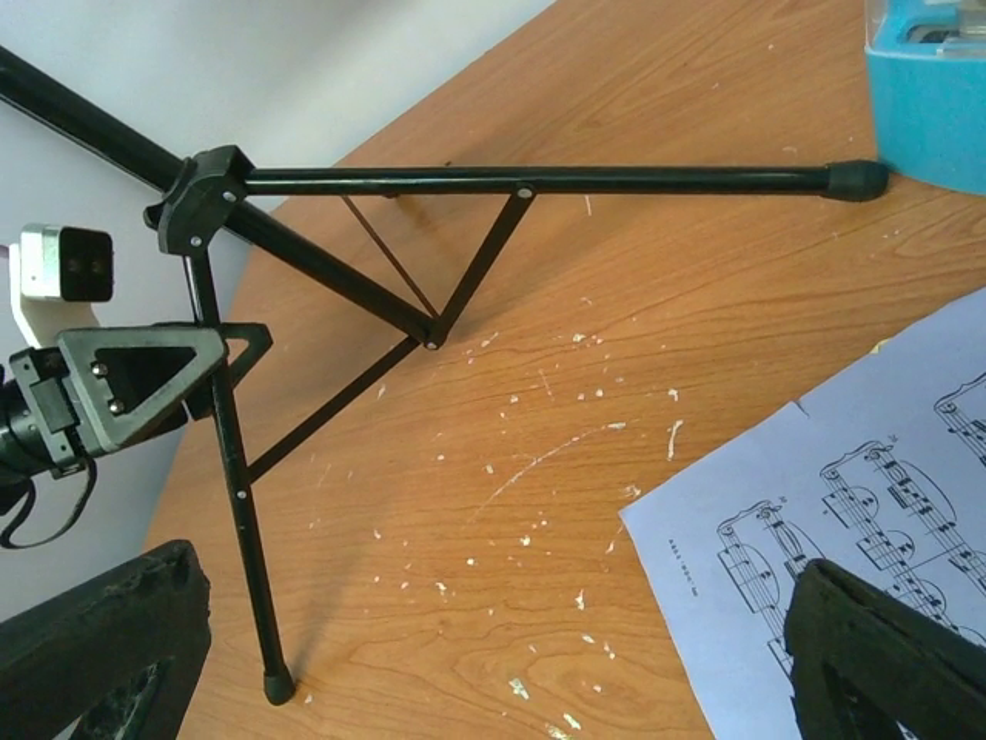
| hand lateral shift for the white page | 13.6 centimetres to the right |
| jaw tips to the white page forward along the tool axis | 11.5 centimetres |
